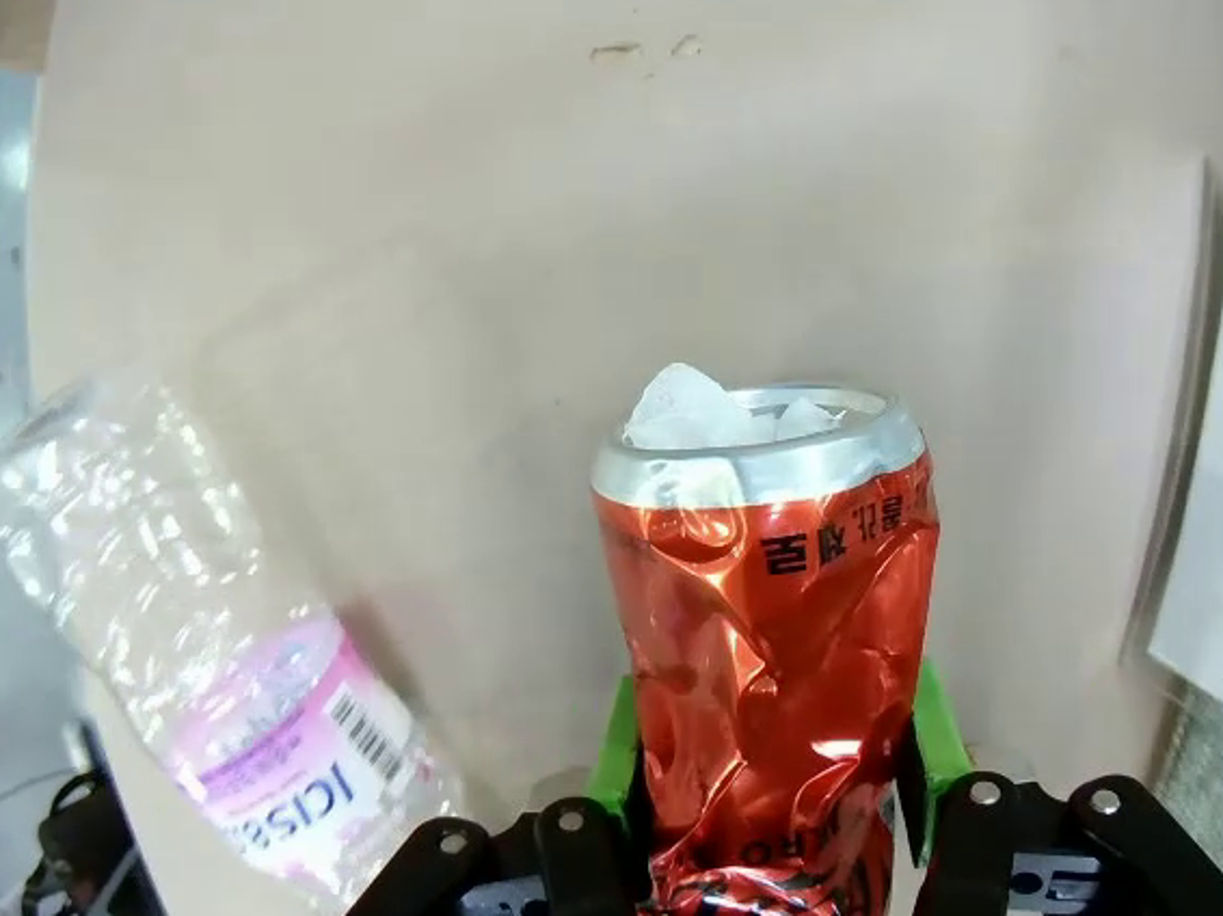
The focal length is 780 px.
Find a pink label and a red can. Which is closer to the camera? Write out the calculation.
Pink label: at (301, 748), depth ≈ 13.8 cm
Red can: at (774, 644), depth ≈ 10.5 cm
Compare the depths: 10.5 < 13.8
Answer: red can
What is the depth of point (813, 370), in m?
0.152
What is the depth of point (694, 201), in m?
0.144
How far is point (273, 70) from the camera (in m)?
0.140
